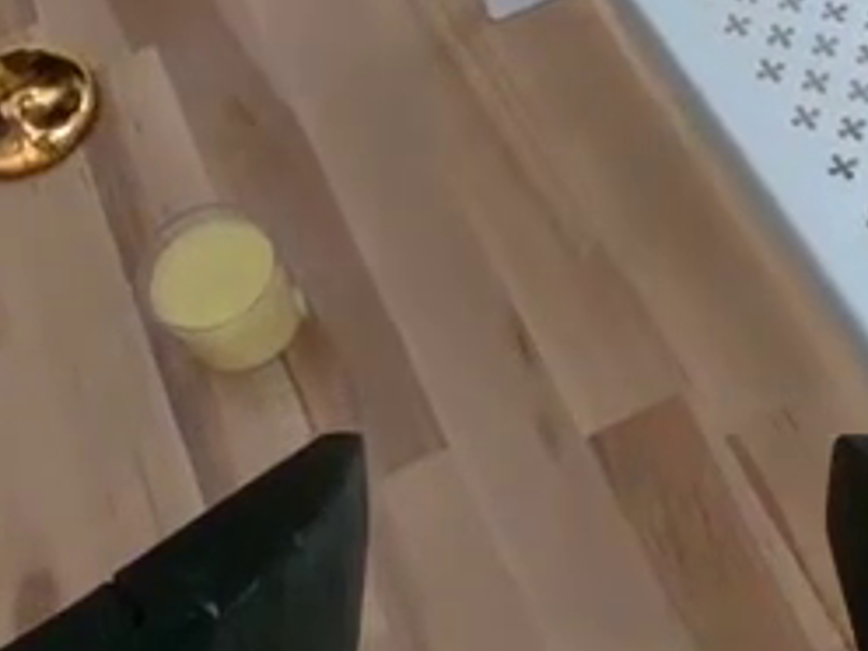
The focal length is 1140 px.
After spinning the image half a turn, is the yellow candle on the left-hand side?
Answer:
No.
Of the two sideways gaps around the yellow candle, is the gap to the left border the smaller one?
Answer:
Yes.
